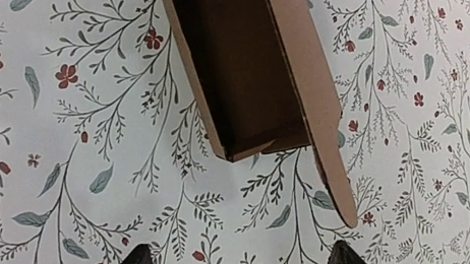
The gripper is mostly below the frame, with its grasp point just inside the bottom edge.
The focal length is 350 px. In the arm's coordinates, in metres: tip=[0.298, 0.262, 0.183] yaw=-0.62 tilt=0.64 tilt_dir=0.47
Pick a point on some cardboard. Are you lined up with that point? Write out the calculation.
Cardboard: pixel (240, 18)
Spot straight below the gripper: (166, 179)
Error right in the image: about 0.059 m
Error up in the image: about 0.127 m
Image right, in the arm's axes = (cos(yaw), sin(yaw)) = (cos(-0.62), sin(-0.62)) = (0.814, -0.581)
Image up, in the arm's axes = (-sin(yaw), cos(yaw)) = (0.581, 0.814)
Move = error right * image right + error up * image up = 0.059 * (0.814, -0.581) + 0.127 * (0.581, 0.814) = (0.122, 0.069) m
New position = tip + move = (0.298, 0.262) + (0.122, 0.069) = (0.420, 0.331) m
Distance to move = sqrt(0.122^2 + 0.069^2) = 0.140 m
Lined up (within 0.02 m)? 0.140 >= 0.02, so no
